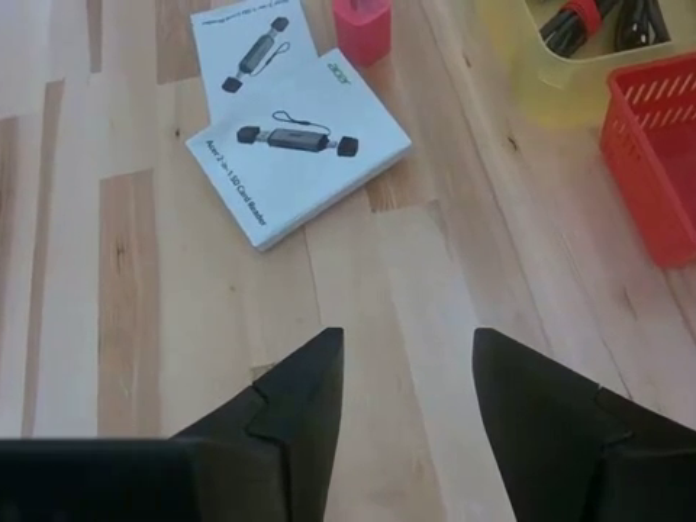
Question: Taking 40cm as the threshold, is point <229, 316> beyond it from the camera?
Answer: No.

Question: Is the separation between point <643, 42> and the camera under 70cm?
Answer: Yes.

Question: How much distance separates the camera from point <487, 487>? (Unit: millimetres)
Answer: About 234mm.

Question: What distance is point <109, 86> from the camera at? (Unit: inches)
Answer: About 14.3in.

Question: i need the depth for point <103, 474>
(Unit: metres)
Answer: About 0.037m.

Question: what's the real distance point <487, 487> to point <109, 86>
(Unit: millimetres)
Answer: About 376mm.

